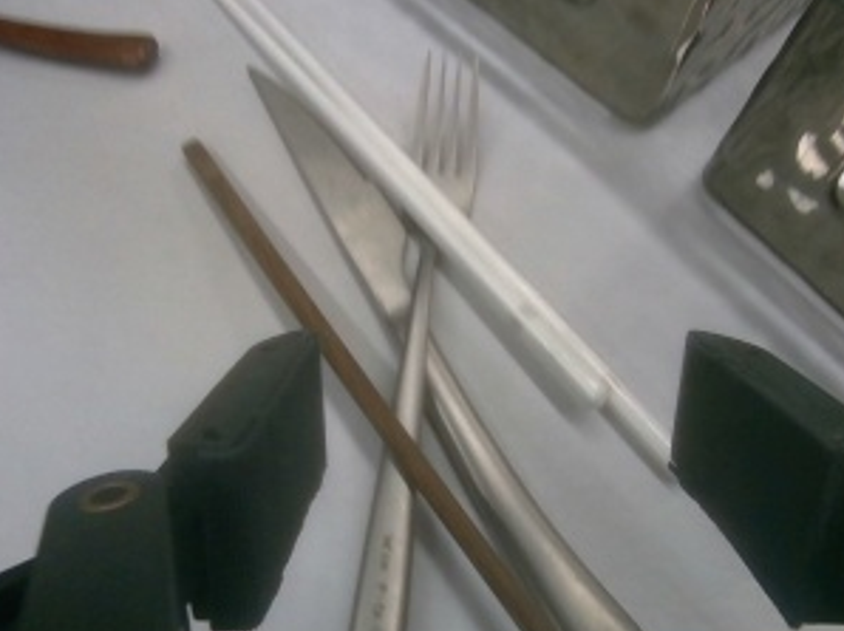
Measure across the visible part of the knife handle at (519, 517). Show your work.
True span ≈ 1.4 cm
Endpoints: (494, 536), (535, 506)
Apparent span = √((535 − 494)² + (536 − 506)²) = 51 px
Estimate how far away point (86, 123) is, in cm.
21.8
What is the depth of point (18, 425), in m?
0.17
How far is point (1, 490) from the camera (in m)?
0.17
